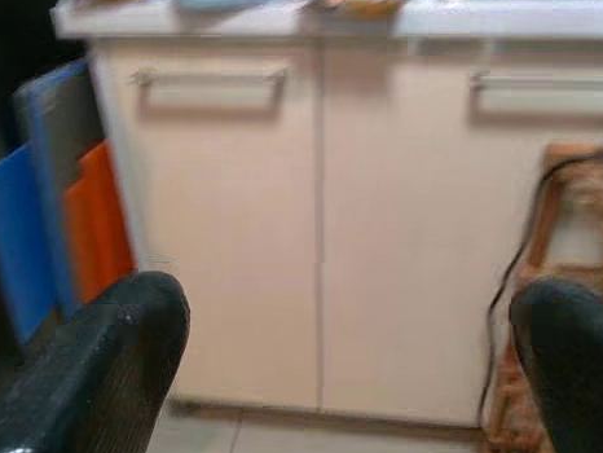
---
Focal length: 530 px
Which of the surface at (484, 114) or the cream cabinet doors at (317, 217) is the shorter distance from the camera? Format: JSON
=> {"result": "surface at (484, 114)"}
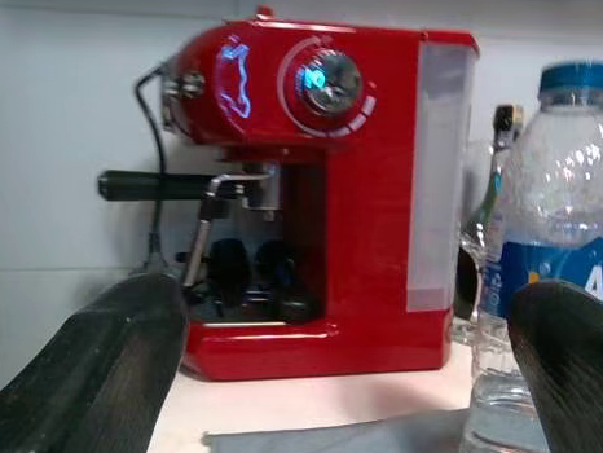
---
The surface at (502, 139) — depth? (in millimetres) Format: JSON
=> {"result_mm": 589}
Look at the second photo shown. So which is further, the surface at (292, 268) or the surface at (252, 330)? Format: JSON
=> {"result": "surface at (292, 268)"}
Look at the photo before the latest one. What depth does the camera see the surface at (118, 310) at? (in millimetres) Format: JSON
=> {"result_mm": 78}
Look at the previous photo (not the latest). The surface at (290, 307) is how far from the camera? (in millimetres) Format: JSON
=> {"result_mm": 897}
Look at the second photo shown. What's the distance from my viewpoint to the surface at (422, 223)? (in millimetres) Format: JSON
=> {"result_mm": 436}
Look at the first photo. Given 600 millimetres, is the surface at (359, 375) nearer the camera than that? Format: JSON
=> {"result": false}
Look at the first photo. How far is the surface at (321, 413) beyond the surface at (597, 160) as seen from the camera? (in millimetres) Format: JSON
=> {"result_mm": 383}
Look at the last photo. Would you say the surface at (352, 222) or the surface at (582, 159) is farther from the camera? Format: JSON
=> {"result": "surface at (352, 222)"}
